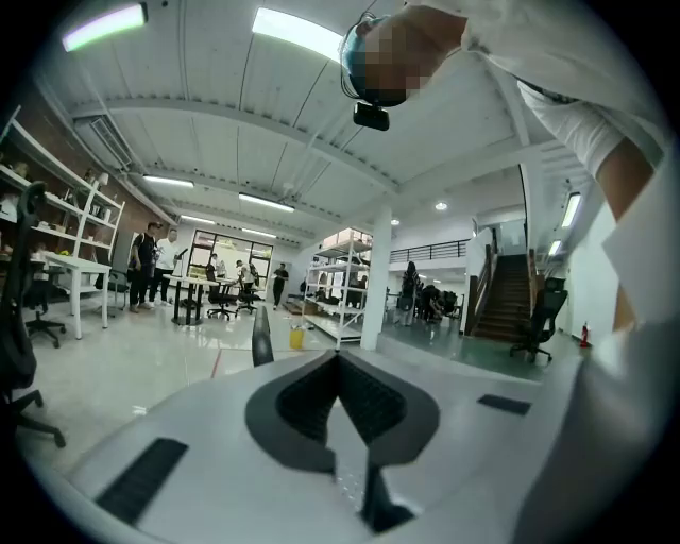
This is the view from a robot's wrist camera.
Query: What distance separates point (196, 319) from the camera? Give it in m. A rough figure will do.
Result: The depth is 2.28 meters.
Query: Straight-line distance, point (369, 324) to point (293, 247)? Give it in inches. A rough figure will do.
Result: Estimated: 169 inches.
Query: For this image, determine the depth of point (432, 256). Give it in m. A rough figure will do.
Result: Depth: 7.40 meters.
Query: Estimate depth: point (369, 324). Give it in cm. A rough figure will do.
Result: About 261 centimeters.
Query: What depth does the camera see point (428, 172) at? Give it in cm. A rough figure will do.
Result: It's about 203 centimeters away.
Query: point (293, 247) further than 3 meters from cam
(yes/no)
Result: Yes
